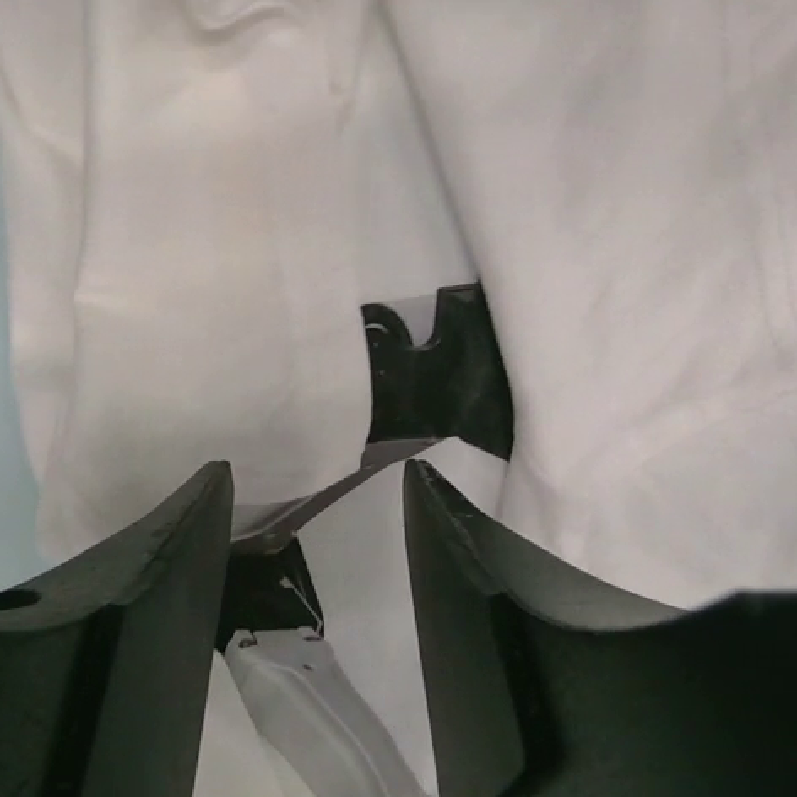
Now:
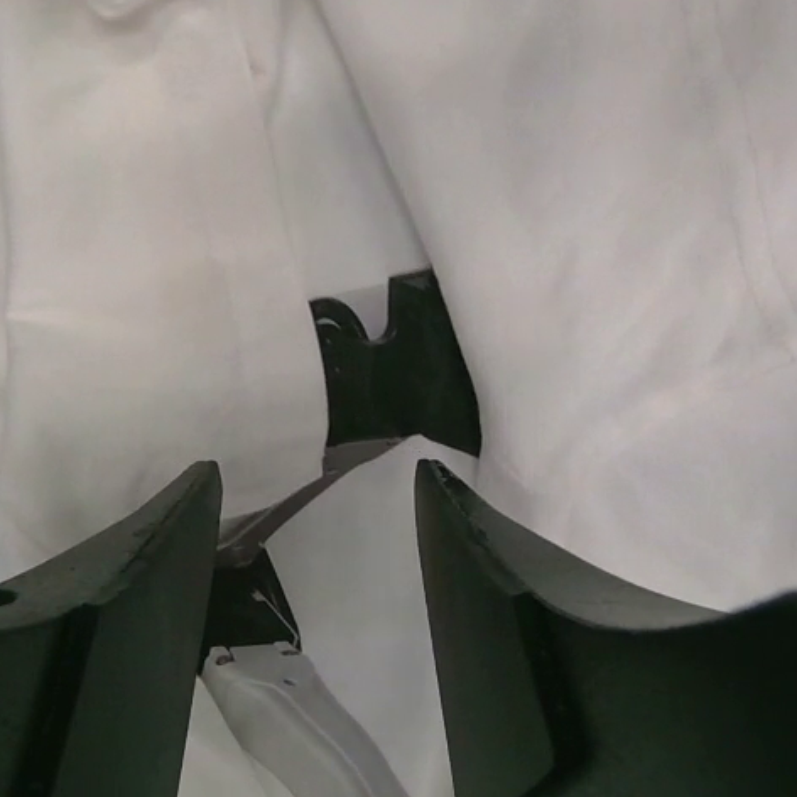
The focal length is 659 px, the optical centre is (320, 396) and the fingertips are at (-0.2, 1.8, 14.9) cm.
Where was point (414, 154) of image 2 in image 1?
[472, 178]
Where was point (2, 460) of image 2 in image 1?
[64, 437]
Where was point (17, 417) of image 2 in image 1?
[80, 397]
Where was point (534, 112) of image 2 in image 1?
[584, 149]
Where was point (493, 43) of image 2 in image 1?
[553, 85]
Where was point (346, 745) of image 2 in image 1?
[359, 731]
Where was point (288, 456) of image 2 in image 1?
[330, 449]
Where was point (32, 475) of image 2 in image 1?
[93, 453]
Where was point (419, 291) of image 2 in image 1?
[465, 303]
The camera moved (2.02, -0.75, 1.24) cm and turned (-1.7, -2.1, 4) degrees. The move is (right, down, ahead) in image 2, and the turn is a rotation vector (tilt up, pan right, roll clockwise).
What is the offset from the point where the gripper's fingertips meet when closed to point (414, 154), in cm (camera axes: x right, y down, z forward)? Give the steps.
Same point in image 1: (472, 178)
Lens distortion: small
With the camera's turn undone = (472, 178) rotated by (1.7, 2.1, -4) degrees = (483, 143)
Shift in x = 483 - 414 = 69 px
Pixels from centre = 483 - 320 = 163 px
Depth = (focal length · move right - pixels from centre · move ahead) / shift = (659 · 2.02 - 163 · 1.24) / 69 = (1331.18 - 202.12) / 69 = 1129.06 / 69 = 16.4 cm
Right of the camera = (x - centre x) · depth / focal length = (414 - 320) · 16.4 / 659 = 2.3 cm
Down from the camera = (y - centre y) · depth / focal length = (154 - 396) · 16.4 / 659 = -6.0 cm
From the fingertips = (right, down, depth) - fingertips = (2.3, -6.0, 16.4) - (-0.2, 1.8, 14.9) = (2.5, -7.8, 1.5) cm
Between the fingers? no
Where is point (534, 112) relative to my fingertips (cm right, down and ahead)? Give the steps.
Same point in image 1: (584, 149)
Lens distortion: small
With the camera's turn undone = (584, 149) rotated by (1.7, 2.1, -4) degrees = (597, 103)
Shift in x = 597 - 534 = 63 px
Pixels from centre = 597 - 320 = 277 px
Depth = (focal length · move right - pixels from centre · move ahead) / shift = (659 · 2.02 - 277 · 1.24) / 63 = (1331.18 - 343.48) / 63 = 987.7 / 63 = 15.7 cm
Right of the camera = (x - centre x) · depth / focal length = (534 - 320) · 15.7 / 659 = 5.1 cm
Down from the camera = (y - centre y) · depth / focal length = (112 - 396) · 15.7 / 659 = -6.8 cm
From the fingertips = (right, down, depth) - fingertips = (5.1, -6.8, 15.7) - (-0.2, 1.8, 14.9) = (5.3, -8.6, 0.8) cm
Between the fingers? no
